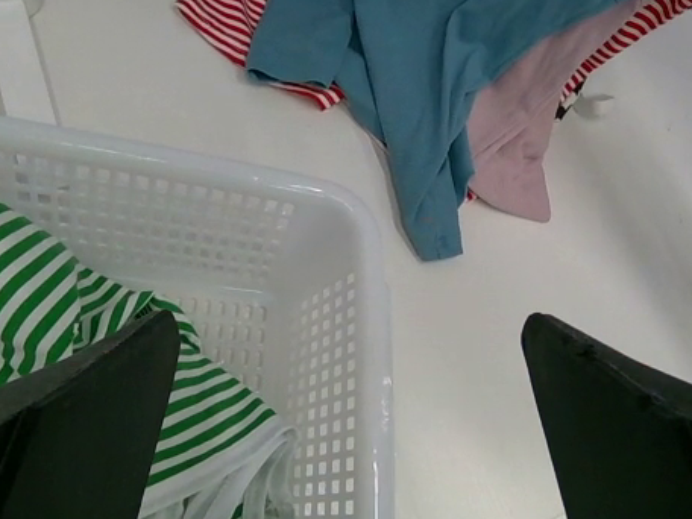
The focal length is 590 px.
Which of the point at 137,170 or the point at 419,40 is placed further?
the point at 419,40

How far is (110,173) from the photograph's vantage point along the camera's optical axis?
0.32 meters

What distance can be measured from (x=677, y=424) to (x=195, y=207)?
306 millimetres

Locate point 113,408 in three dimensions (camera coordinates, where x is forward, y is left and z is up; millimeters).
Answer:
(110, 43, -27)

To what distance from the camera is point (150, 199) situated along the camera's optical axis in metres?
0.34

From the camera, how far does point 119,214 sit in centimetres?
34.9

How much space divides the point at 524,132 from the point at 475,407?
248mm

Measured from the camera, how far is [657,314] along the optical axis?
0.54m

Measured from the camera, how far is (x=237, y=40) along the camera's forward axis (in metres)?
0.50

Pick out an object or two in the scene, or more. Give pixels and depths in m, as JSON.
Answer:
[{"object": "red-and-white striped cloth", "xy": [231, 6], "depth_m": 0.510}]

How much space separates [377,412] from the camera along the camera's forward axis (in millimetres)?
309

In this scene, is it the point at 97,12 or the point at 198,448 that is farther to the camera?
the point at 97,12

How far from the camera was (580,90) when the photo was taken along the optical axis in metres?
0.59

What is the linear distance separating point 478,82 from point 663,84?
324 mm

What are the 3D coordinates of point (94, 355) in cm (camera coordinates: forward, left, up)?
(10.9, 4.6, -1.8)

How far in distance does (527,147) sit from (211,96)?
27.9cm

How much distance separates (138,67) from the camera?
466 mm

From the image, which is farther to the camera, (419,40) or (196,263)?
(419,40)
